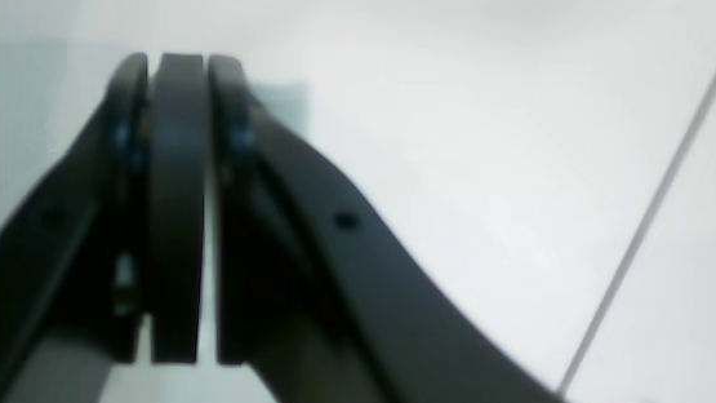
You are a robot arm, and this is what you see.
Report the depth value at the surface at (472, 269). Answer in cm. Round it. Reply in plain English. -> About 15 cm from the camera.
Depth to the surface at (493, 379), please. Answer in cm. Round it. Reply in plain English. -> Around 7 cm.
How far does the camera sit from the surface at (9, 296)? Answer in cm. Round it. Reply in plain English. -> Looks like 6 cm.
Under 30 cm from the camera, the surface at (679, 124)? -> yes
